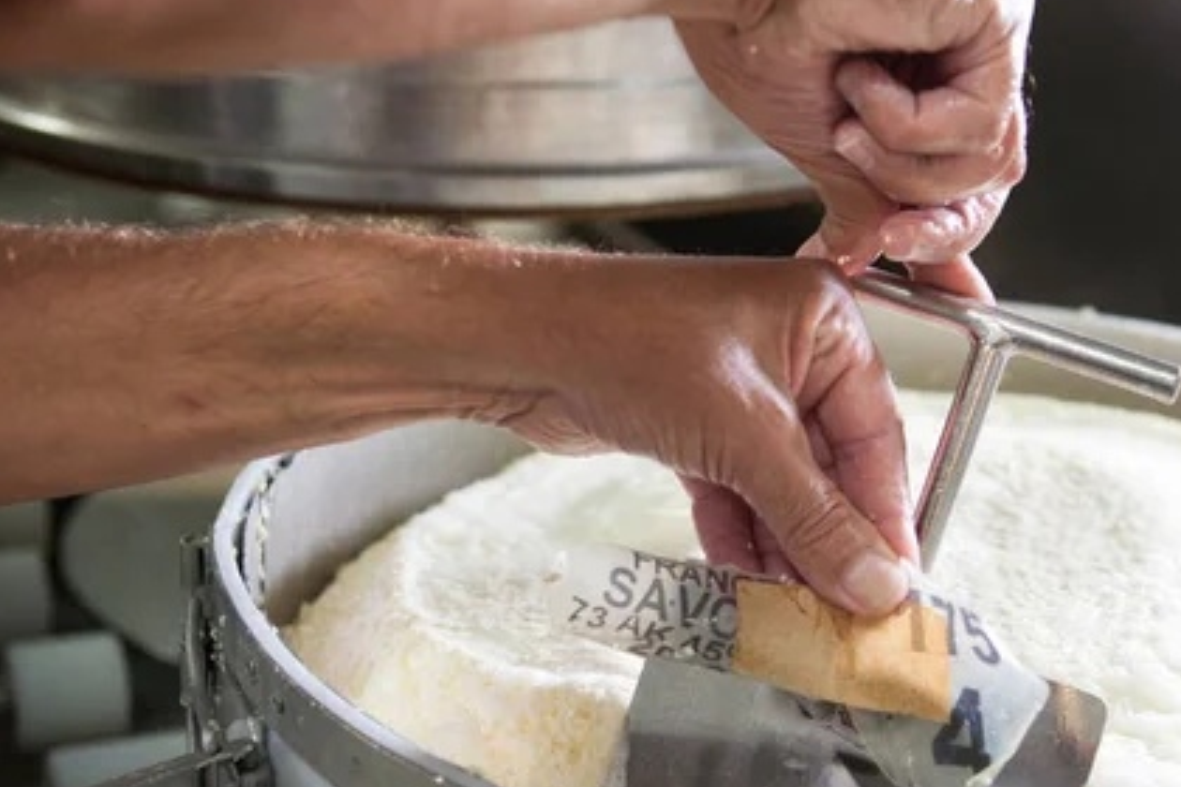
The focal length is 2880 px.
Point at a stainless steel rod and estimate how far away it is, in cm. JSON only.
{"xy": [1033, 338], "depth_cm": 110.4}
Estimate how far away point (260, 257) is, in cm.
103.2
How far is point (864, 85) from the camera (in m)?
1.099
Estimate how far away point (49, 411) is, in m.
1.040
